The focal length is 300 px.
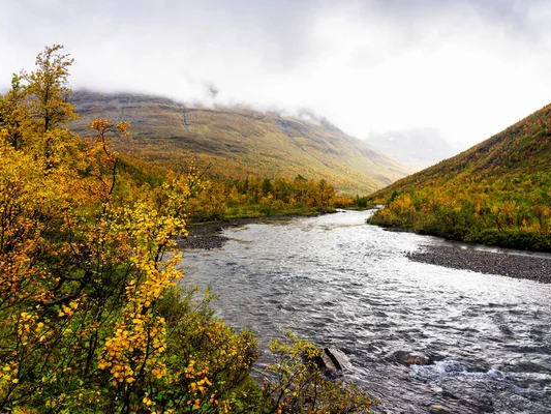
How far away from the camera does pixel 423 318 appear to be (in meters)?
20.1

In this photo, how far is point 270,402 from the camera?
32.6ft

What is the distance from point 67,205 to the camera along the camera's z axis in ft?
46.5

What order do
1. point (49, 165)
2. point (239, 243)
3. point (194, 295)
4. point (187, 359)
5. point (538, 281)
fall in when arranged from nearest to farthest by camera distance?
point (187, 359), point (49, 165), point (194, 295), point (538, 281), point (239, 243)

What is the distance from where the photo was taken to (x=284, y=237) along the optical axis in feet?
194

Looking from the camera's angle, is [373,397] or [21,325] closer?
[21,325]

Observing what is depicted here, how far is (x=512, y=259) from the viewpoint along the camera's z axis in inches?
1432

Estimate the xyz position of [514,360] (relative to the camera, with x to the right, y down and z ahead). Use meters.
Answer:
(11.79, 7.59, 14.54)

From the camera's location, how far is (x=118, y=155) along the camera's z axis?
1163 cm

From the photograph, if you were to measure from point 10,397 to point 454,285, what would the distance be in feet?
101

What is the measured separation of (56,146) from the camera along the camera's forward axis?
1965cm

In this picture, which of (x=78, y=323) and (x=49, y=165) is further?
(x=49, y=165)

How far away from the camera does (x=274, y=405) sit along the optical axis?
9.85 m

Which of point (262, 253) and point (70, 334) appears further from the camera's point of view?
point (262, 253)

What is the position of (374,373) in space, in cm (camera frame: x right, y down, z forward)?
(463, 772, 1396)

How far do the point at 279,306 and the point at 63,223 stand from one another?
1438 cm

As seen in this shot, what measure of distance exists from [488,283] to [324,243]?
26988 mm

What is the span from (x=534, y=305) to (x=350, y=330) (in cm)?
1466

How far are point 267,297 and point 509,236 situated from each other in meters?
41.7

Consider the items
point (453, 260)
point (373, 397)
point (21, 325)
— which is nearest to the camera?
point (21, 325)

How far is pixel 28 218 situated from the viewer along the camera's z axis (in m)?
12.0

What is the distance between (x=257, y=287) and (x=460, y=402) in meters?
17.5

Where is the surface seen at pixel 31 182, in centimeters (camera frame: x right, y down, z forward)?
(-937, -92, 1210)
